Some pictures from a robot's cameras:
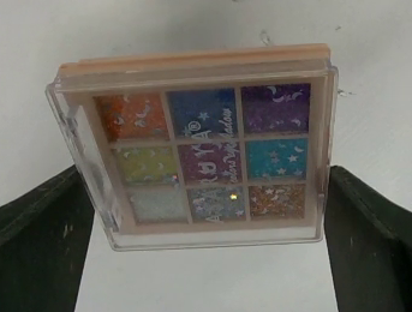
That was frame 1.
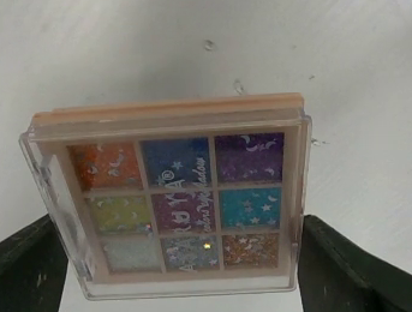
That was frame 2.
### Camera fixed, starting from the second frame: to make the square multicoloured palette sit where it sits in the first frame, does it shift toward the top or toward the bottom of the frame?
toward the top

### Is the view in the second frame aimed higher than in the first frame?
yes

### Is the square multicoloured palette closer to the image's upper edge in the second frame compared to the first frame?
no

